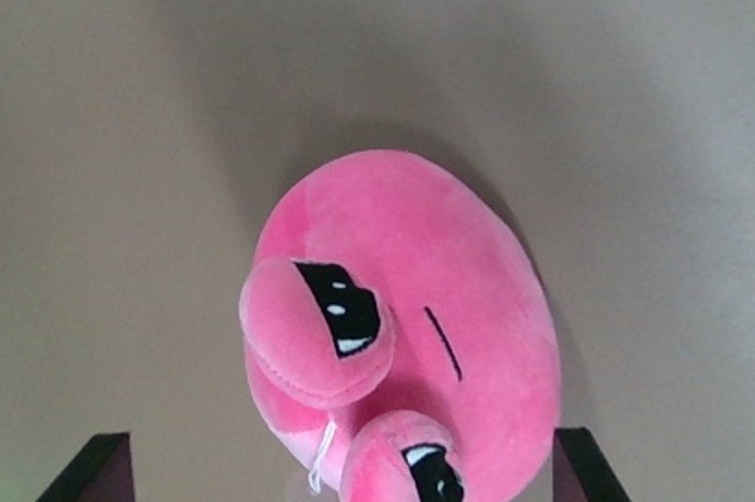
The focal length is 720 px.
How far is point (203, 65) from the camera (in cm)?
47.8
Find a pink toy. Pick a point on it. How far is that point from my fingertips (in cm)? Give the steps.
Where the fingertips would meet: pixel (343, 442), depth ≈ 16.4 cm
Pink toy: pixel (395, 312), depth ≈ 28.9 cm
Forward = object depth - fingertip depth = 28.9 - 16.4 = 12.5 cm
Right of the fingertips ≈ 1.3 cm
Down from the fingertips ≈ -0.7 cm
Straight-line distance = sqrt(forward^2 + right^2 + down^2) = sqrt(12.5^2 + 1.3^2 + (-0.7)^2) = 12.6 cm
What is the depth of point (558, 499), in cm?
14.2
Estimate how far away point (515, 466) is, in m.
0.317
